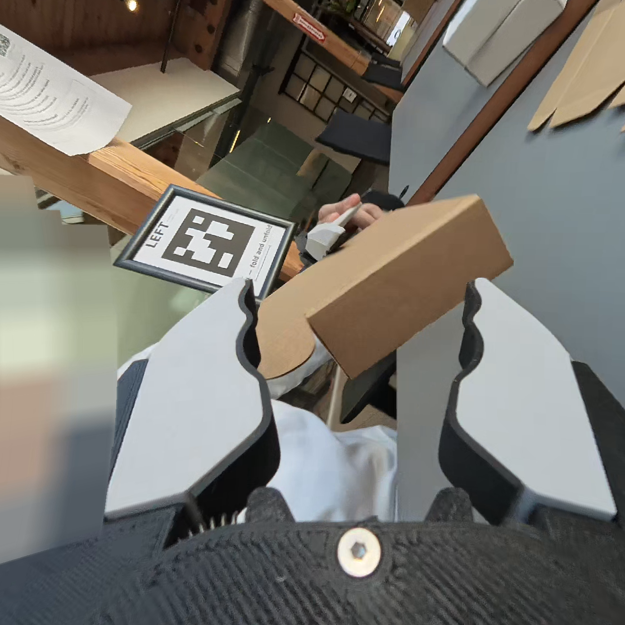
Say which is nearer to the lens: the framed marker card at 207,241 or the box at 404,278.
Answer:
the box
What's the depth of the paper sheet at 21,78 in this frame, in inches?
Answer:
39.7 inches
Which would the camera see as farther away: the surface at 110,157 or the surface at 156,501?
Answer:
the surface at 110,157
